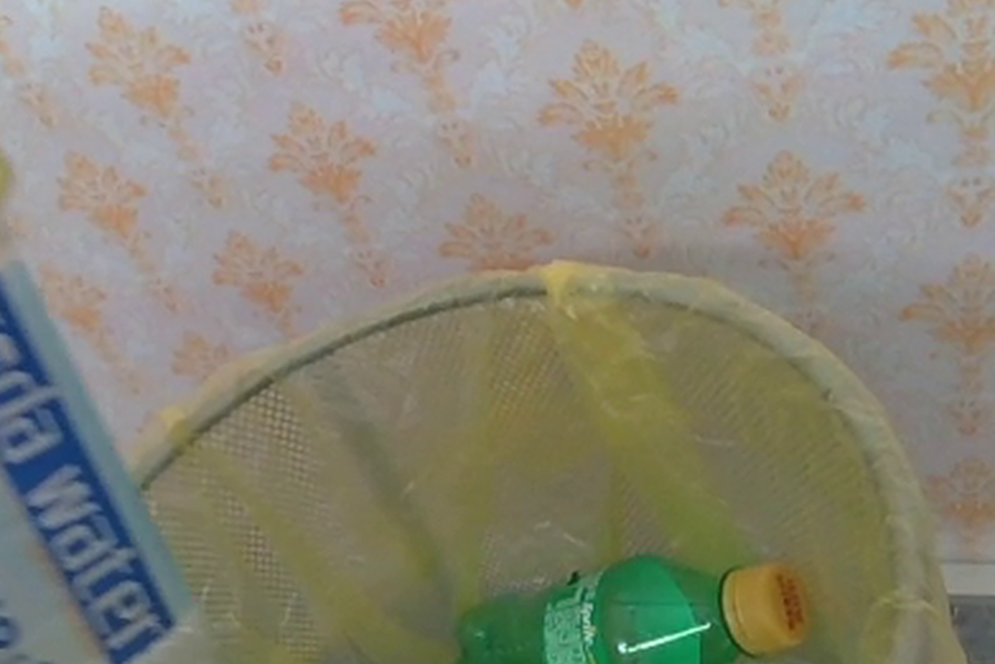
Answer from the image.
If the yellow-orange cap at pixel (767, 599) and the green bottle at pixel (619, 644) were each laid flat in a case, which would need the shorter case, the yellow-orange cap at pixel (767, 599) or the green bottle at pixel (619, 644)? Format: JSON
Answer: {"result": "the yellow-orange cap"}
Which is more likely to get stuck when fed through a small hole, the green bottle at pixel (619, 644) or the yellow-orange cap at pixel (767, 599)? Format: JSON
Answer: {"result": "the green bottle"}
Facing the lens head-on, would the yellow-orange cap at pixel (767, 599) be off to your left or right? Format: JSON
Answer: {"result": "left"}
